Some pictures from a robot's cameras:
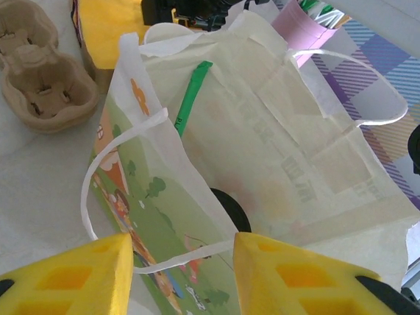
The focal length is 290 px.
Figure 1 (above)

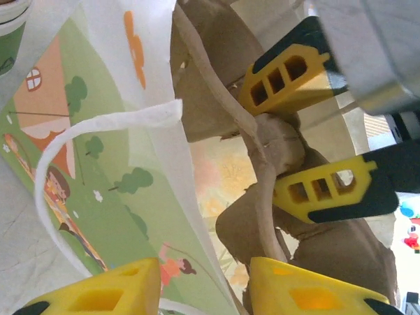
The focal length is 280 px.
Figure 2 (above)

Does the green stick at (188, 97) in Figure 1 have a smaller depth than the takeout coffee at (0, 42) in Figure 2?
no
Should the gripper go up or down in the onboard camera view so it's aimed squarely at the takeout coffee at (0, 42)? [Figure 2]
up
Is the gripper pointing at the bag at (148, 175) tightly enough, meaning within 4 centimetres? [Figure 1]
no
